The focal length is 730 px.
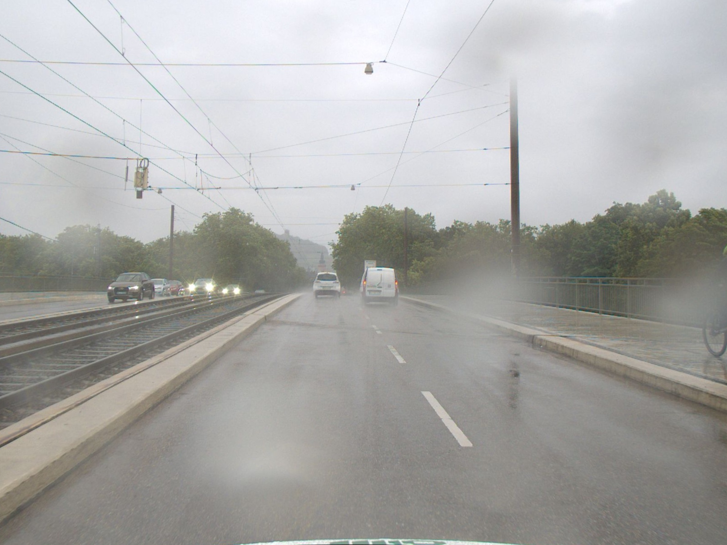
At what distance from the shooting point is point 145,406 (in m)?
7.72

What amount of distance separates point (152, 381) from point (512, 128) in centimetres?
3224

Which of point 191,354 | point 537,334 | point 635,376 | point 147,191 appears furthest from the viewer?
point 147,191

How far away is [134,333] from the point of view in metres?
17.6

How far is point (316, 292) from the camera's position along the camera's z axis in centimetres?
4735

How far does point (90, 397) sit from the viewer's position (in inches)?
306

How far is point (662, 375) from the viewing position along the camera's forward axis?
1030 cm

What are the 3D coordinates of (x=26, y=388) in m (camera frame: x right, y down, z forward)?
(-4.28, 1.40, 9.23)

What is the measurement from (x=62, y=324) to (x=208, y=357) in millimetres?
10812

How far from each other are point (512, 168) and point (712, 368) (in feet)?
93.3

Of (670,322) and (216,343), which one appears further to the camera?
(670,322)

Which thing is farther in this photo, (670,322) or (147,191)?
(147,191)

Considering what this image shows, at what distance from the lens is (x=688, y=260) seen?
60940 mm

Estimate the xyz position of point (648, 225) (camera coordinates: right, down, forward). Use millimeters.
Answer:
(29541, -4692, 76719)

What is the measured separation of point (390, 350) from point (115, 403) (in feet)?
25.4

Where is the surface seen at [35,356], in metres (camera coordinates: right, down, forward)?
(-5.42, 1.32, 12.02)

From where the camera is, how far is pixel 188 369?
1015cm

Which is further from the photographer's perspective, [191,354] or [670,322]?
[670,322]

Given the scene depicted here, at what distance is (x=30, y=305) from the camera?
37.9 meters

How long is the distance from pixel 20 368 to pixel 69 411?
4890mm

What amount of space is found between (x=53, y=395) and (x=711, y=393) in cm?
792

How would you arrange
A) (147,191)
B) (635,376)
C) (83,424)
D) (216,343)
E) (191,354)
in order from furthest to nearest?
(147,191), (216,343), (191,354), (635,376), (83,424)

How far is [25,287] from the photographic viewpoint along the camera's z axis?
4846cm
